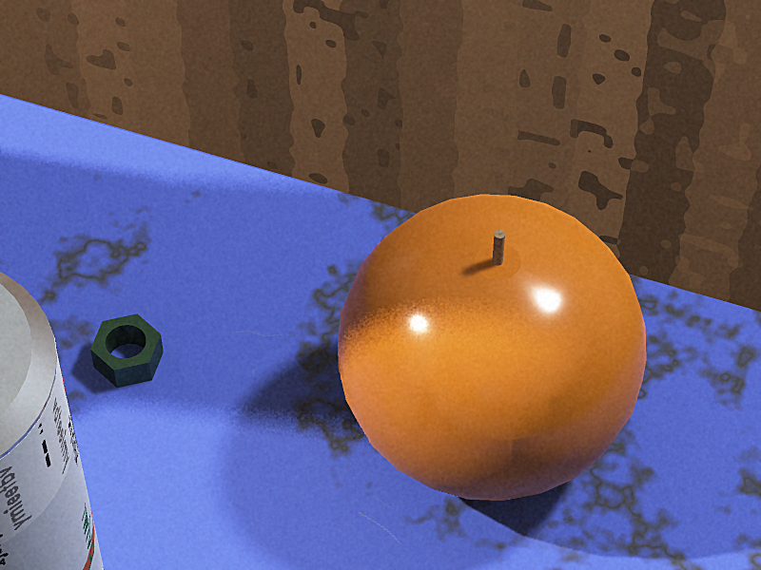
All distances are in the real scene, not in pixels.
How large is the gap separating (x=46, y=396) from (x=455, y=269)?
127 millimetres

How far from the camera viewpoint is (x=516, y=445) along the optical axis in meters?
0.485

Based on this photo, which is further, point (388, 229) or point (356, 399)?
point (388, 229)

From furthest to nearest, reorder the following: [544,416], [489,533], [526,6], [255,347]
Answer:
[526,6], [255,347], [489,533], [544,416]

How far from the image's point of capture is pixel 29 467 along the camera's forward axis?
395 millimetres

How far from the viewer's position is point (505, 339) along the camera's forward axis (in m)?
0.479

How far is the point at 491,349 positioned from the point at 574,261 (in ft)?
0.102

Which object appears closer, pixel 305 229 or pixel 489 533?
pixel 489 533

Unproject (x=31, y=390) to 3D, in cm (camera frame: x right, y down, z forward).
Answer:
(-6.4, 2.0, 38.9)

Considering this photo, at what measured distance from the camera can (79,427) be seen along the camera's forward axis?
21.34 inches

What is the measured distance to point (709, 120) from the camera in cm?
98.3

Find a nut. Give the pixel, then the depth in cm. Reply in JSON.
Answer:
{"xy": [123, 335], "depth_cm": 55.4}

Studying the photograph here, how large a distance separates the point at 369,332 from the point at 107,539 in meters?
0.088

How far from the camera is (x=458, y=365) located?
480 millimetres

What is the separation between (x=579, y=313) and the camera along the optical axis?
0.485 metres

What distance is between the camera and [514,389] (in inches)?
18.87

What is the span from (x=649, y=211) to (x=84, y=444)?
0.556 meters

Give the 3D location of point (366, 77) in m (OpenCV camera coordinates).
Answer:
(-0.007, -0.103, 1.046)
